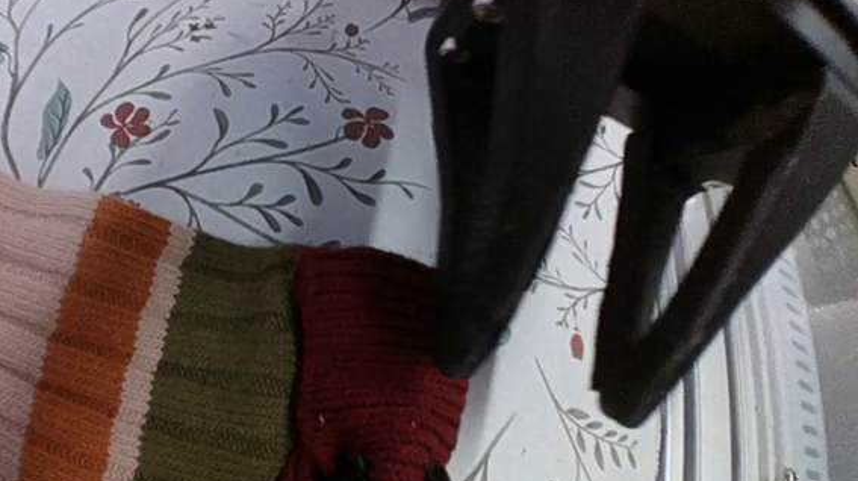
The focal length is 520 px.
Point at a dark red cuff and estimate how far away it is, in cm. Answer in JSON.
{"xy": [377, 401], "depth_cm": 8.9}
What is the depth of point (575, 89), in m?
0.066
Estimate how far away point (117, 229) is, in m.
0.098
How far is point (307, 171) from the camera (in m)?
0.144
